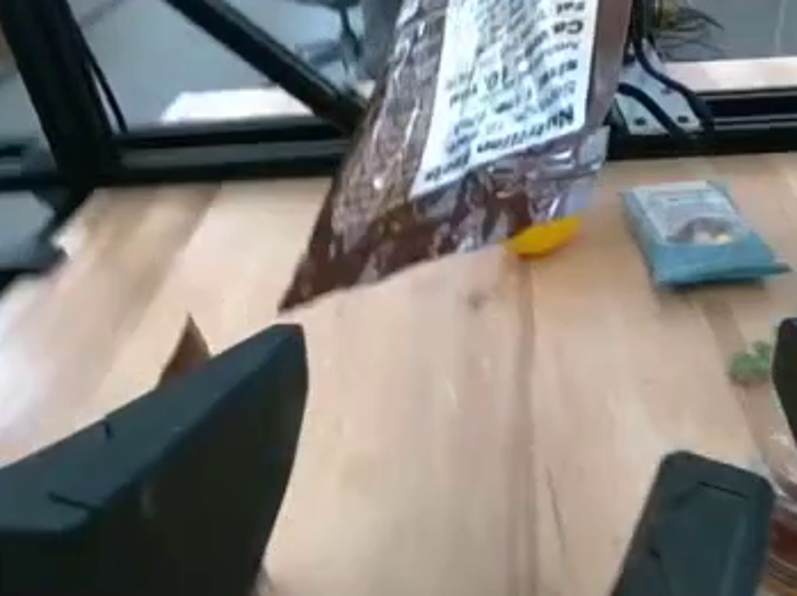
Would a person carrying the small blue packet near column 695, row 224 over to the raised packet near column 489, row 53 have to move it toward the right or the left side of the photo?
left
Is the dark grey box near column 695, row 544 more than 260 millimeters from the gripper's fingertips in a straight line? (yes/no)
no
With respect to the camera, is the small blue packet near column 695, row 224 moved farther or closer when it's brought to the raised packet near column 489, row 53?
closer
To increase the distance from the raised packet near column 489, row 53, which vertical direction in the image should the gripper take?
down
Direction in the image for moving the small blue packet near column 695, row 224 to the raised packet near column 489, row 53? Answer up or down.
up
